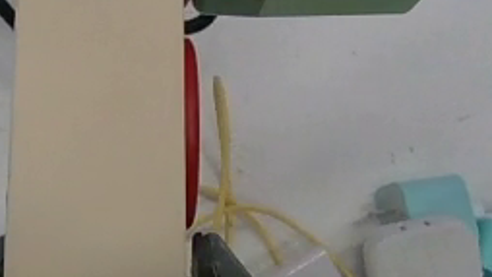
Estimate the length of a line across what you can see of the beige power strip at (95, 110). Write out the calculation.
Actual span ≈ 2.7 cm
Opposite edges: (14, 110), (183, 110)
Span in pixels = 183 − 14 = 169 px
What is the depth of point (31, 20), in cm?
12.3
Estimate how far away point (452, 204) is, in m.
0.400
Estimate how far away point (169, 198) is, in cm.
11.7
